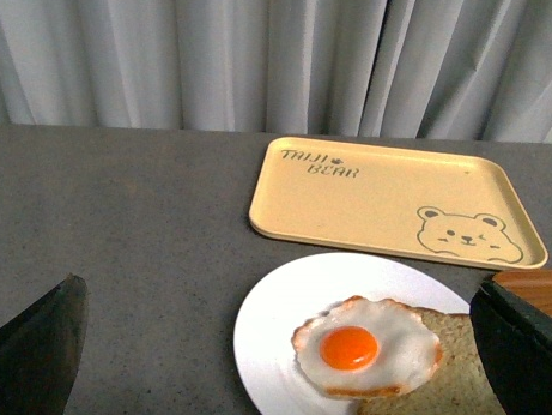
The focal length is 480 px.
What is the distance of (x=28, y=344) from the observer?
0.244ft

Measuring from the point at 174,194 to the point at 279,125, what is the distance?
0.763 feet

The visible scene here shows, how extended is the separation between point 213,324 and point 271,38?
425 mm

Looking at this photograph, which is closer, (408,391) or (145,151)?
(408,391)

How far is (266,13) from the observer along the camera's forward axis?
2.142ft

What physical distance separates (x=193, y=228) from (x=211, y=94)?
0.839 feet

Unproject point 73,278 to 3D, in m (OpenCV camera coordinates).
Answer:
(-0.042, 0.015, 0.096)

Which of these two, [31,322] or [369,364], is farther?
[369,364]

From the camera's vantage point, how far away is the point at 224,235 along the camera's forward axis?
20.27 inches

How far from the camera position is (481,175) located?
0.65m

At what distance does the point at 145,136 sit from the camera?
0.72 m

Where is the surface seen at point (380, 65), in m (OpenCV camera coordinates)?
(0.143, -0.196, 0.668)

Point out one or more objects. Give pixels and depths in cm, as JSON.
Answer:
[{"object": "plate", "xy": [270, 354], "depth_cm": 36.9}]

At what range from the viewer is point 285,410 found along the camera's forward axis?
1.066 ft

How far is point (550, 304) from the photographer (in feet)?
1.49

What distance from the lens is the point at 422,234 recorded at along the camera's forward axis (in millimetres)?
535

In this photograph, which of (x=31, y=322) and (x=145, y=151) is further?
(x=145, y=151)

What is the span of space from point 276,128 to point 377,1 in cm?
23.3
